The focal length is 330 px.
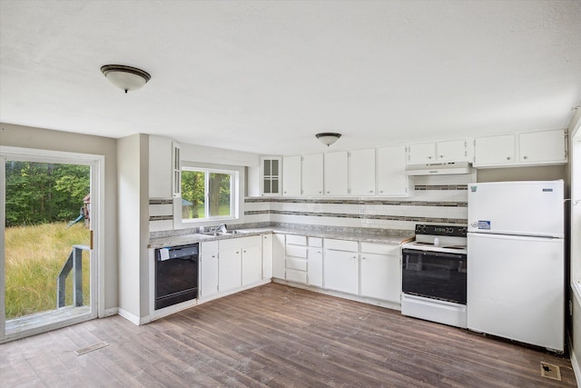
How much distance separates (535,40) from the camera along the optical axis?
5.10 ft

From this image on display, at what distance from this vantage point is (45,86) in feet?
7.35

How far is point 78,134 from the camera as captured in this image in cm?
397

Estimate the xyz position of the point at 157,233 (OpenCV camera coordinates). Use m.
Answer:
(-1.91, 0.56, 4.69)

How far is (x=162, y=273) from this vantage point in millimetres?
4176

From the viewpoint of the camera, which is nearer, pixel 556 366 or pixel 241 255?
pixel 556 366

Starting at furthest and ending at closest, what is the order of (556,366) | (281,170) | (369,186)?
(281,170)
(369,186)
(556,366)

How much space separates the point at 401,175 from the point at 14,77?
4.29 meters

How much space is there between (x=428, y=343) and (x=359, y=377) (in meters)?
1.09

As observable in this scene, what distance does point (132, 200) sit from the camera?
13.2 feet

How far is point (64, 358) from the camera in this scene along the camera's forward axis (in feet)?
10.3

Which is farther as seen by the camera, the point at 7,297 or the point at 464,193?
the point at 464,193

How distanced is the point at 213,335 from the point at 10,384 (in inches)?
68.3

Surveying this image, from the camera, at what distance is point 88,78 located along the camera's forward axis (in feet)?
6.82

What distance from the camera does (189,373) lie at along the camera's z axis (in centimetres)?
287

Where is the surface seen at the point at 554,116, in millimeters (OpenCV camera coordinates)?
(2467, -722, 3057)

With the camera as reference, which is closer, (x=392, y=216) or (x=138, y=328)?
(x=138, y=328)

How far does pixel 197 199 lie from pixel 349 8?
462cm

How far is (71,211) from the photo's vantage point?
4051 mm

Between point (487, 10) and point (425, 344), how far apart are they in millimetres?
3201

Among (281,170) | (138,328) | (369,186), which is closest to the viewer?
(138,328)

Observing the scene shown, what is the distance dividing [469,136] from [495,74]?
2283 mm

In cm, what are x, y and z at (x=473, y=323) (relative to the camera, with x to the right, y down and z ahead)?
(208, 147, 371)
